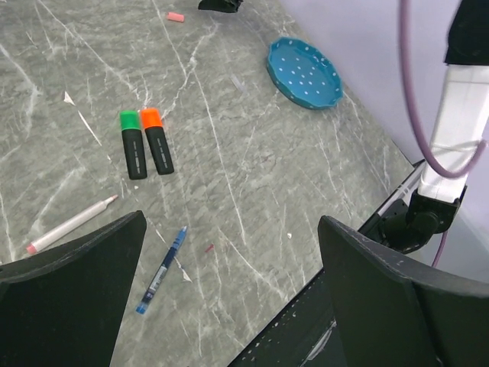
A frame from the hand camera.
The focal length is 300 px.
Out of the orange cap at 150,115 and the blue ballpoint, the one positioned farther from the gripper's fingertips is the orange cap.
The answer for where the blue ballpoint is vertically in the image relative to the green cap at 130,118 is down.
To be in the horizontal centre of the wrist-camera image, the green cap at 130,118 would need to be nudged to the right.
